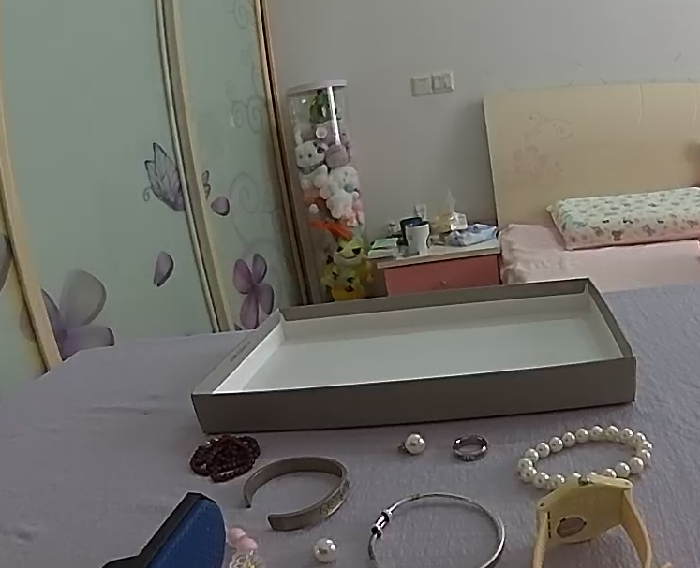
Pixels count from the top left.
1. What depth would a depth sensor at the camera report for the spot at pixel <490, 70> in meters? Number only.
2.27
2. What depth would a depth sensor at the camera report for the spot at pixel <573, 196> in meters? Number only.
2.25
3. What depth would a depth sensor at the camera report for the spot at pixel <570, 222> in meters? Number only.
1.94
